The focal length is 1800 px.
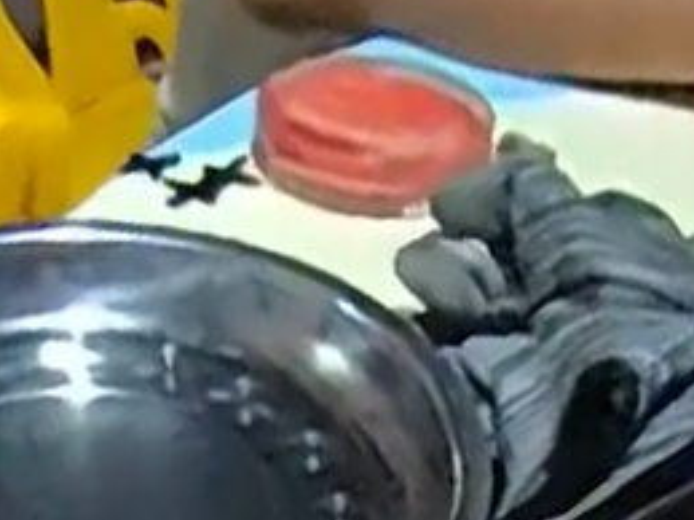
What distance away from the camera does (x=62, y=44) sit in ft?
5.118

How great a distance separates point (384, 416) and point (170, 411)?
7.5cm

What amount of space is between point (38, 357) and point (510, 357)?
0.128m

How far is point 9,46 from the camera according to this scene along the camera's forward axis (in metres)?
1.183

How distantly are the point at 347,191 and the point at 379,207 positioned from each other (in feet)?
0.040

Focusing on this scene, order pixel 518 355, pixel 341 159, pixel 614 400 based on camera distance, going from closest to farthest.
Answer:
1. pixel 614 400
2. pixel 518 355
3. pixel 341 159

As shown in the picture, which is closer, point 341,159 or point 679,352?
point 679,352

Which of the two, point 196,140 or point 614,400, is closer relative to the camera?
point 614,400

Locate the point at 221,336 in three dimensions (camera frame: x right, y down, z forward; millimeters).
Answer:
(-33, 20, 472)

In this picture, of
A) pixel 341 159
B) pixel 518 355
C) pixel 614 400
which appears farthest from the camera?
pixel 341 159

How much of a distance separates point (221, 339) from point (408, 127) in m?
0.163

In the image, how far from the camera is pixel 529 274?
1.512 ft

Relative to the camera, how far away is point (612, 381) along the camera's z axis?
367 mm

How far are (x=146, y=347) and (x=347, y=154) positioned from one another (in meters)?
0.134

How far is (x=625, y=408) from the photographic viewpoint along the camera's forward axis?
369 millimetres

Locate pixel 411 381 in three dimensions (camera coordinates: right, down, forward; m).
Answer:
(0.015, 0.029, 0.434)

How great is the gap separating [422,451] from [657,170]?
8.32 inches

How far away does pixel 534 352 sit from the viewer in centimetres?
44.9

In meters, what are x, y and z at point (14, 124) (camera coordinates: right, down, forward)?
(-0.211, -0.086, 1.145)

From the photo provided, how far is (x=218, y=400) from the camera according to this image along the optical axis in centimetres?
47.9

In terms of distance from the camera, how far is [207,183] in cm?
59.9

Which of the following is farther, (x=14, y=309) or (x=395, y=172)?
(x=395, y=172)

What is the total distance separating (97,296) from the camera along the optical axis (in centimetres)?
49.0
